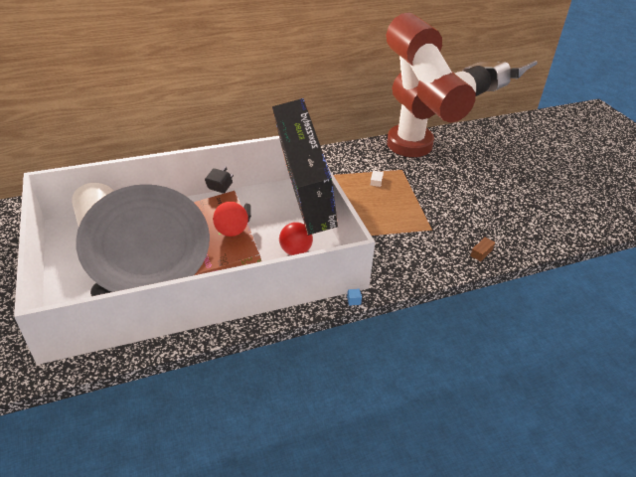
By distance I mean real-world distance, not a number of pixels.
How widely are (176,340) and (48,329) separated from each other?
8.09 inches

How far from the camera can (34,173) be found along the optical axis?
3.805 ft

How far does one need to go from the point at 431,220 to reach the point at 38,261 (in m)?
0.812

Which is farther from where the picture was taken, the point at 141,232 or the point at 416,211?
the point at 416,211

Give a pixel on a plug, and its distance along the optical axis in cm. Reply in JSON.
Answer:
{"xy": [219, 180], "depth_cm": 117.2}

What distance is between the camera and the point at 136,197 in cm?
109.3

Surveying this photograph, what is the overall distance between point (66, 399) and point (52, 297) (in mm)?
768

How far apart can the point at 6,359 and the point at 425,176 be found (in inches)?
38.36

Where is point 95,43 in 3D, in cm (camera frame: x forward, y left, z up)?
(138.6, 53.6, 47.2)

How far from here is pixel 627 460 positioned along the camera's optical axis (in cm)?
160.9

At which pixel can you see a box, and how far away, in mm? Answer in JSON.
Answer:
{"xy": [306, 166], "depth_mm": 1020}

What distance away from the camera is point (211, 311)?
39.82 inches

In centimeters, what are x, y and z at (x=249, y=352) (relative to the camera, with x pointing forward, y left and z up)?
(184.7, 21.9, -36.6)

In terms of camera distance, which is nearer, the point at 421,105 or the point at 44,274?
the point at 44,274

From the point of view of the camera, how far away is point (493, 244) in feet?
3.937

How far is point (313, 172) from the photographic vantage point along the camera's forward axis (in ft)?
3.319

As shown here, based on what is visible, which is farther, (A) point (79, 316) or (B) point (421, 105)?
(B) point (421, 105)

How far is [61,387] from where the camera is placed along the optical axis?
0.924 metres

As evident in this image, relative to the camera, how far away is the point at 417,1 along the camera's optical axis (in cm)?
161.7
